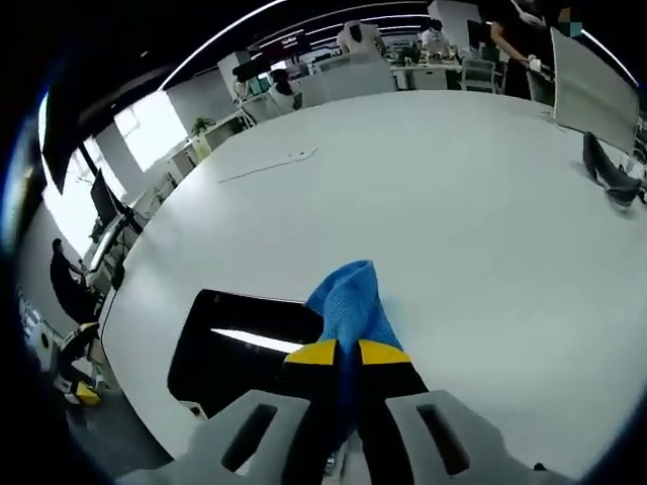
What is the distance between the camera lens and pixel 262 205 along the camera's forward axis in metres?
0.36

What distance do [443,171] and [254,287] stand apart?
0.31m

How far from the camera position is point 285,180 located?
0.39 metres

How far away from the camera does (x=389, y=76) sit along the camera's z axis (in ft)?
2.41

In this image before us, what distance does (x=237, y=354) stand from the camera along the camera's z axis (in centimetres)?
17.8

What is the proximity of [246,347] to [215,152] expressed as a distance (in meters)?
1.10

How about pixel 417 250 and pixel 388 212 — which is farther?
pixel 388 212

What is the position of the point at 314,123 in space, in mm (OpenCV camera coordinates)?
(-63, -410, 628)

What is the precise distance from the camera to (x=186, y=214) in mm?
474

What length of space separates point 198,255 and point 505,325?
0.44 metres

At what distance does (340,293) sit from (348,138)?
0.44m

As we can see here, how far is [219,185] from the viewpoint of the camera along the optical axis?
0.52 meters

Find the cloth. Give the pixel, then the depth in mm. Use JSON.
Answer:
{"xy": [350, 302], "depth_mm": 115}

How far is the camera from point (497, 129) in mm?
336

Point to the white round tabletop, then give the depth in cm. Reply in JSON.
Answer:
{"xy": [455, 222], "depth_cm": 21.4}

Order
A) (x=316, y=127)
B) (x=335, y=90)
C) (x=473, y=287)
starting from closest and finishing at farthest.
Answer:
(x=473, y=287) → (x=316, y=127) → (x=335, y=90)

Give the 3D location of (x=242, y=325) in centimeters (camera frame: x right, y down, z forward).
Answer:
(-9.7, 8.4, 19.9)

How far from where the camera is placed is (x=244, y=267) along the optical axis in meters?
0.26

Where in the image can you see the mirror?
[243, 350]

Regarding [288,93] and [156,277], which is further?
[288,93]
